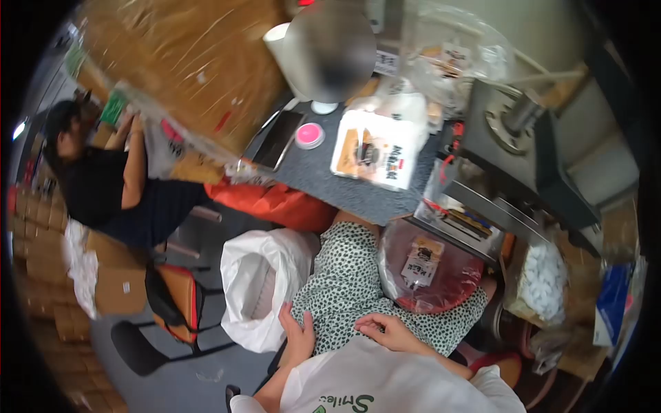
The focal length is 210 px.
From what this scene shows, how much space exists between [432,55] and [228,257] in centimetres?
90.7

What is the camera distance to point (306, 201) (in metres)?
0.692

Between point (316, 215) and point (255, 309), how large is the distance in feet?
1.575

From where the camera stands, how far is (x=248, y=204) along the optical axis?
629 millimetres

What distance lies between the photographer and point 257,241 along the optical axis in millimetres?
600

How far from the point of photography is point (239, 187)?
0.628m

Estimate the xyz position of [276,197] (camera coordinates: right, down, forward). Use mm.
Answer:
(-167, -28, 628)

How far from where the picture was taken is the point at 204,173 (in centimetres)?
47.8

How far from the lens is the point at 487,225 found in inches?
12.18

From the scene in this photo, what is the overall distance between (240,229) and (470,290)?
1.180 metres

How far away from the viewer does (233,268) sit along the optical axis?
2.071ft

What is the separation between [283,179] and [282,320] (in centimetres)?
30.0

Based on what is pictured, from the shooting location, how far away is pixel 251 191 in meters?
0.622

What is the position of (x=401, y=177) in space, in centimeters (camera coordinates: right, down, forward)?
(13.5, -5.8, 39.3)

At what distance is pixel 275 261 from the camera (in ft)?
1.967

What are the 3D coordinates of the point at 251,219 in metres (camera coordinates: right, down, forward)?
(-0.468, 0.069, 1.166)
